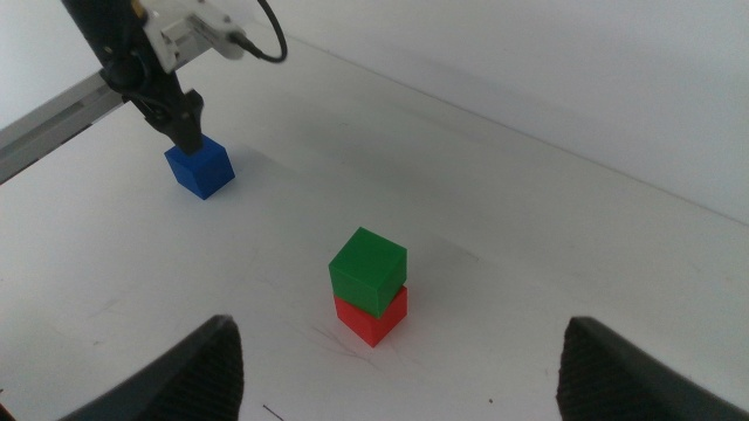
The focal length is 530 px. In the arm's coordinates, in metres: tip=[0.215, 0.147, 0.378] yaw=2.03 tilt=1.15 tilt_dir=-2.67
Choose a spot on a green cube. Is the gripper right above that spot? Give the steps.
Green cube: pixel (368, 264)
Going straight down, the gripper lands: below the picture
Gap right in the picture: about -0.021 m
Gap up in the picture: about 0.232 m
Picture right, in the arm's axes = (cos(yaw), sin(yaw)) = (cos(2.03), sin(2.03)) = (-0.443, 0.896)
Picture up, in the arm's axes = (-sin(yaw), cos(yaw)) = (-0.896, -0.443)
Move = gap right * picture right + gap up * picture up = -0.021 * (-0.443, 0.896) + 0.232 * (-0.896, -0.443) = (-0.199, -0.122) m
Target = tip + move = (0.215, 0.147) + (-0.199, -0.122) = (0.016, 0.025) m
Length of the move = sqrt((-0.199)^2 + (-0.122)^2) = 0.233 m
Lined up (within 0.02 m)? 0.233 >= 0.02, so no
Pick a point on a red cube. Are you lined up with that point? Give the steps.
Red cube: pixel (368, 326)
Going straight down, the gripper lands: below the picture
Gap right in the picture: about -0.023 m
Gap up in the picture: about 0.215 m
Picture right, in the arm's axes = (cos(yaw), sin(yaw)) = (cos(2.03), sin(2.03)) = (-0.443, 0.896)
Picture up, in the arm's axes = (-sin(yaw), cos(yaw)) = (-0.896, -0.443)
Move = gap right * picture right + gap up * picture up = -0.023 * (-0.443, 0.896) + 0.215 * (-0.896, -0.443) = (-0.182, -0.116) m
Target = tip + move = (0.215, 0.147) + (-0.182, -0.116) = (0.033, 0.031) m
Length of the move = sqrt((-0.182)^2 + (-0.116)^2) = 0.216 m
Lined up (within 0.02 m)? 0.216 >= 0.02, so no
